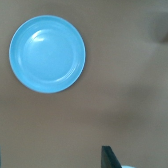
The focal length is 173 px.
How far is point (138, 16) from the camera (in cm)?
44.7
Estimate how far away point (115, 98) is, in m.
0.494
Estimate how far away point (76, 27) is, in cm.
45.7
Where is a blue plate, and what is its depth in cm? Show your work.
Pixel: (47, 54)
Opposite edges: (10, 42), (83, 66)
Apparent size = sqrt((83 - 10)**2 + (66 - 42)**2) = 77 px
Real size ~ 20.4 cm
Depth = focal length * real size / apparent size = 173 * 20.4 / 77 = 45.8 cm
